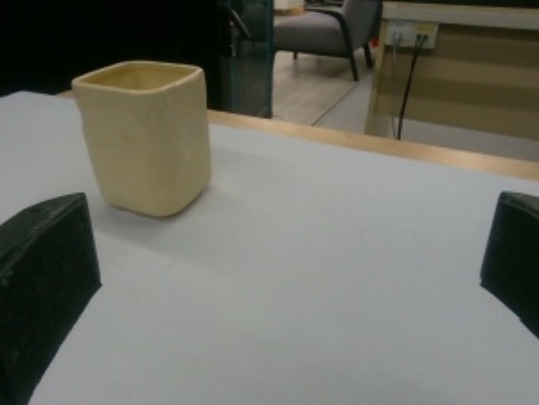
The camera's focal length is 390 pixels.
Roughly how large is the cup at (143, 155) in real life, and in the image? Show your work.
Actual size: about 13.9 cm
Endpoints: (137, 61), (147, 215)
Apparent size = sqrt((147 - 137)^2 + (215 - 61)^2) = 154 px
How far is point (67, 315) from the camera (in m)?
0.078
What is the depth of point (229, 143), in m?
0.476
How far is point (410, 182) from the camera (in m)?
0.395
